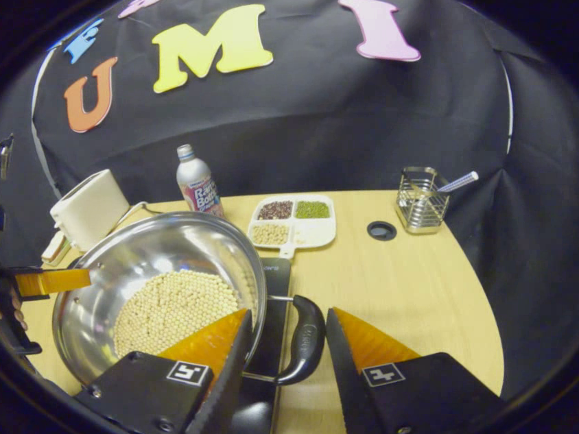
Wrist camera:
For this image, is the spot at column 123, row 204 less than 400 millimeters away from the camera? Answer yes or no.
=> no
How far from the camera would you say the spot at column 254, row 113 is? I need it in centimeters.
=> 51.6 centimeters.
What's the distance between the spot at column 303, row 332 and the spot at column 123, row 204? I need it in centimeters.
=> ~69.7 centimeters
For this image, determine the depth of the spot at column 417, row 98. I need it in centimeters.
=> It's roughly 42.4 centimeters from the lens.
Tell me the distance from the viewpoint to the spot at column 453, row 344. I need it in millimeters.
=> It's 167 millimeters away.
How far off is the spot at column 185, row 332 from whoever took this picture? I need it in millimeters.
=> Looks like 185 millimeters.
